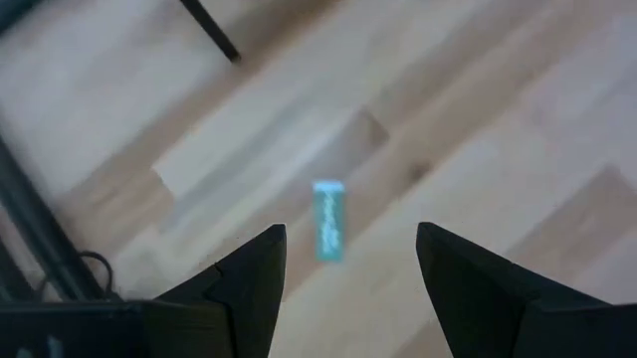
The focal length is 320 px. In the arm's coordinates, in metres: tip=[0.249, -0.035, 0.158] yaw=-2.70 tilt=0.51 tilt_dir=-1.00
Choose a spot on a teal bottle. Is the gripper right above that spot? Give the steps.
Teal bottle: at (328, 221)
Spot straight below the gripper: (348, 236)
Error right in the picture: about -0.017 m
Error up in the picture: about 0.013 m
Picture right, in the arm's axes = (cos(yaw), sin(yaw)) = (cos(-2.70), sin(-2.70)) = (-0.904, -0.427)
Picture up, in the arm's axes = (-sin(yaw), cos(yaw)) = (0.427, -0.904)
Move = error right * picture right + error up * picture up = -0.017 * (-0.904, -0.427) + 0.013 * (0.427, -0.904) = (0.021, -0.004) m
New position = tip + move = (0.249, -0.035) + (0.021, -0.004) = (0.270, -0.039) m
Length of the move = sqrt(0.021^2 + (-0.004)^2) = 0.021 m
Lined up (within 0.02 m)? 0.021 >= 0.02, so no
